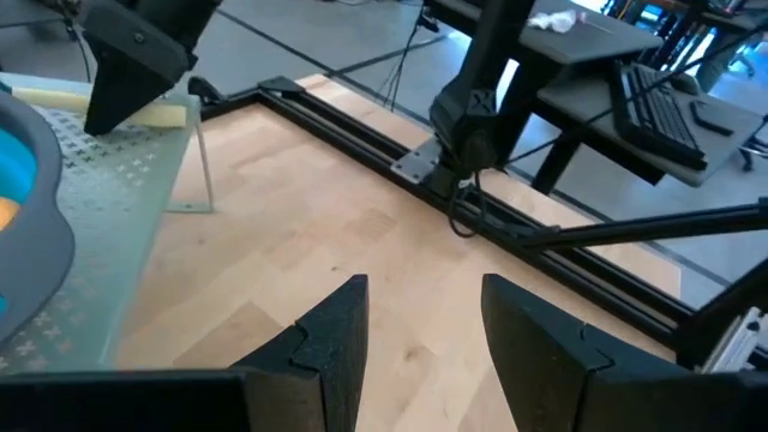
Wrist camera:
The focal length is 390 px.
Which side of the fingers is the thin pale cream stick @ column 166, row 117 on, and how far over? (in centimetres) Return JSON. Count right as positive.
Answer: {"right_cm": -20.4}
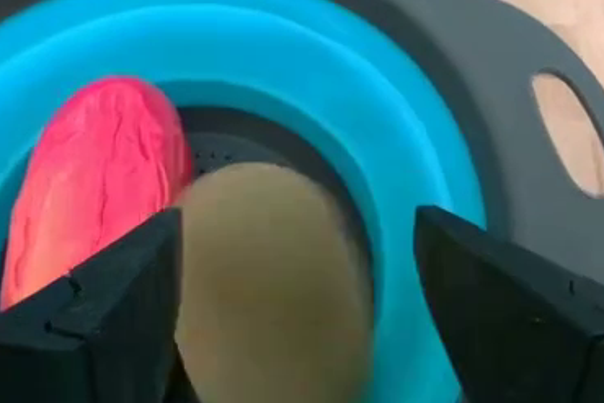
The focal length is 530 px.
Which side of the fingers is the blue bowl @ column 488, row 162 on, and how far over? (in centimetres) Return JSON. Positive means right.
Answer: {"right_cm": 4.7}
